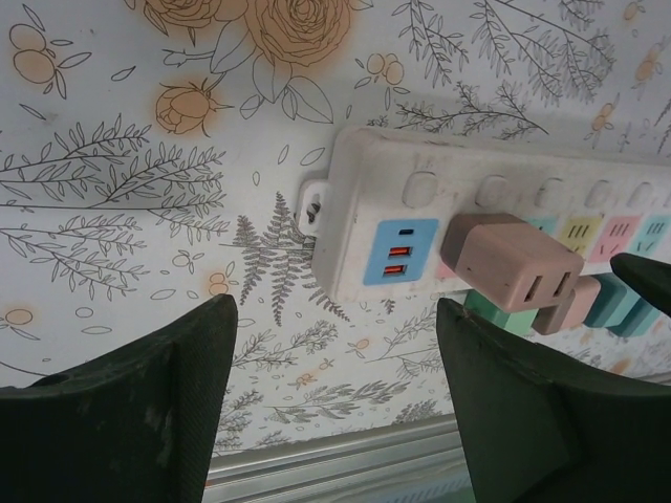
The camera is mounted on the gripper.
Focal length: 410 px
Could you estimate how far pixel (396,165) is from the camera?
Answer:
163 millimeters
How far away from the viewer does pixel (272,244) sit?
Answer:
196 millimeters
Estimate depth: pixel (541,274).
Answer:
163 millimeters
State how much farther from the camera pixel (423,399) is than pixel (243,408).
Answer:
82 millimeters
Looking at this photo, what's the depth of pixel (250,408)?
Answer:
250 millimeters
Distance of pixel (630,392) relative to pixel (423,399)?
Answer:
286 millimeters
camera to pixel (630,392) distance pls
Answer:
61 millimeters
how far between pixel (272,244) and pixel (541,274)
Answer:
117 millimeters
